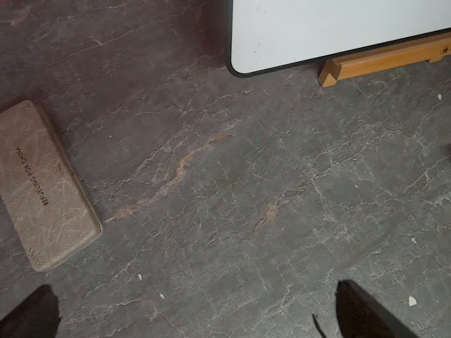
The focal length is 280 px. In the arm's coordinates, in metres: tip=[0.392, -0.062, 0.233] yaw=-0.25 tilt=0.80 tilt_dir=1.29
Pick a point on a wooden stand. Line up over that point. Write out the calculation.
Wooden stand: at (431, 48)
Spot straight below the gripper: (190, 258)
Offset right in the image: about 0.274 m
Offset up in the image: about 0.209 m
Image right, in the arm's axes = (cos(yaw), sin(yaw)) = (cos(-0.25), sin(-0.25)) = (0.969, -0.247)
Image up, in the arm's axes = (-sin(yaw), cos(yaw)) = (0.247, 0.969)
Move = offset right * image right + offset up * image up = 0.274 * (0.969, -0.247) + 0.209 * (0.247, 0.969) = (0.317, 0.135) m
New position = tip + move = (0.392, -0.062) + (0.317, 0.135) = (0.709, 0.073) m
Distance to move = sqrt(0.317^2 + 0.135^2) = 0.345 m
Already lined up (within 0.02 m)? 0.345 >= 0.02, so no
